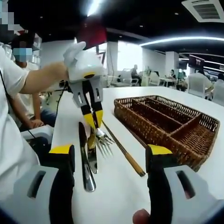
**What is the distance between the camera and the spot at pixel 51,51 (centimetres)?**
About 280.7 cm.

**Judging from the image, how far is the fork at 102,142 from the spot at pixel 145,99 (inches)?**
About 11.8 in.

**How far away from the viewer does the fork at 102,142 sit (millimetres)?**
About 223 mm.

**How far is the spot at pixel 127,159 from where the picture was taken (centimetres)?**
About 17.5 cm.

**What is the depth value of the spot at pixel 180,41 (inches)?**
About 106.0 in.

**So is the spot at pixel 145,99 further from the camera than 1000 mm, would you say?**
No.

